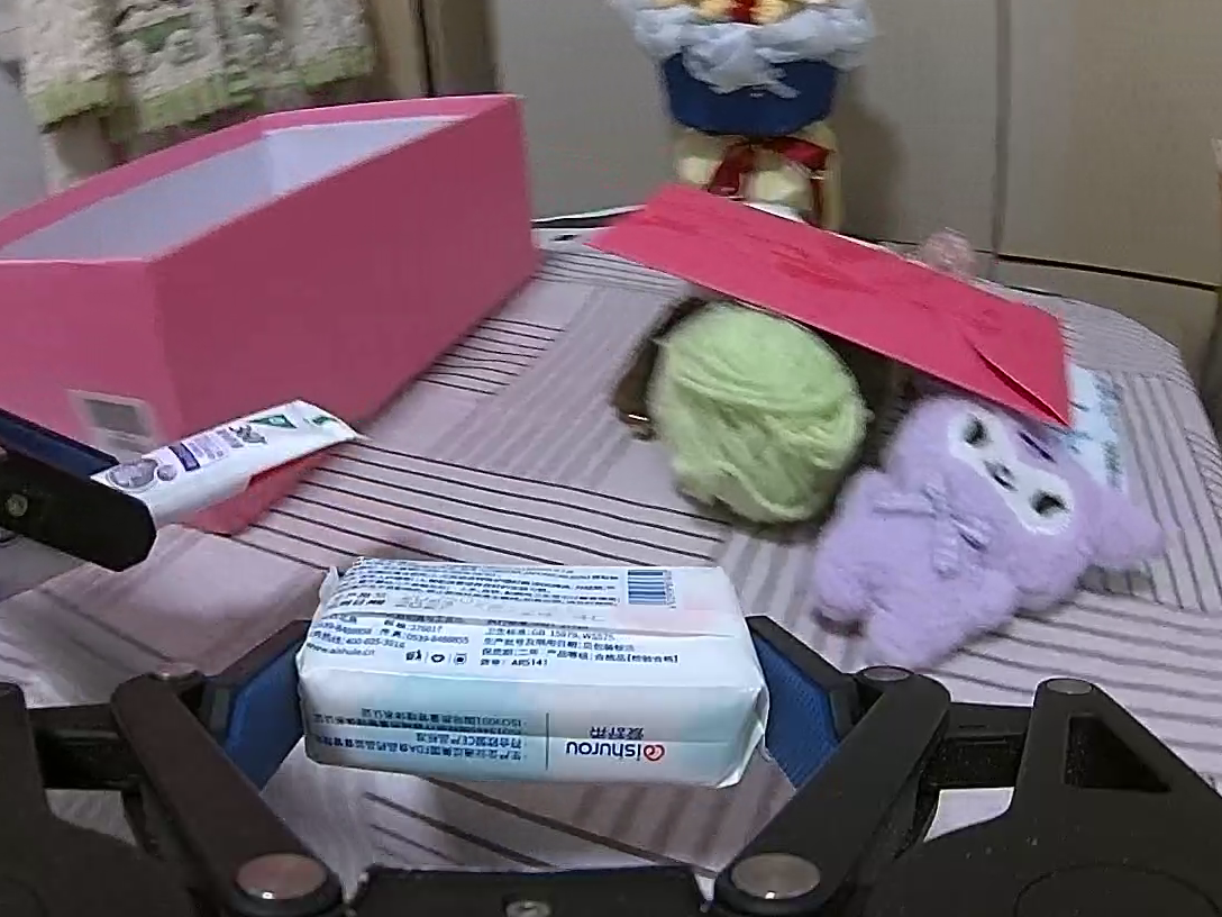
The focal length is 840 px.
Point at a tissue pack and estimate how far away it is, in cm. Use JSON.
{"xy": [571, 674], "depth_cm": 12.1}
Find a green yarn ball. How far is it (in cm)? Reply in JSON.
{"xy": [758, 415], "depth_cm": 24.6}
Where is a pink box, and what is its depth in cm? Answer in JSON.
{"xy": [309, 253], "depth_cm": 31.0}
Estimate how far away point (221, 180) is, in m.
0.506
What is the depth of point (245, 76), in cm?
109.0
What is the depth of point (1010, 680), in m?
0.204
